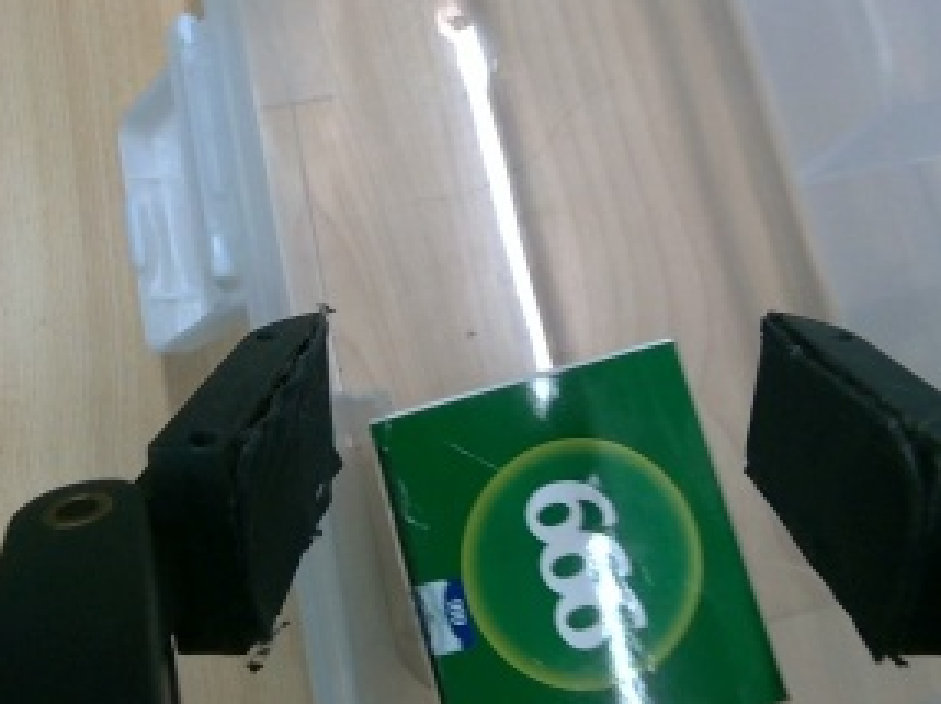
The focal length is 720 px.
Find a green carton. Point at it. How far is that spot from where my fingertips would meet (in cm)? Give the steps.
Where the fingertips would meet: pixel (538, 370), depth ≈ 11.2 cm
Green carton: pixel (587, 610), depth ≈ 15.6 cm
Ahead = object depth - fingertip depth = 15.6 - 11.2 = 4.4 cm
Right of the fingertips ≈ 1.4 cm
Down from the fingertips ≈ 5.6 cm
Distance = √(ahead² + right² + down²) = √(4.4² + 1.4² + 5.6²) = 7.3 cm
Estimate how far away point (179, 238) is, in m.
0.183
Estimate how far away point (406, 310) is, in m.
0.248
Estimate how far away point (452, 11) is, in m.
0.274
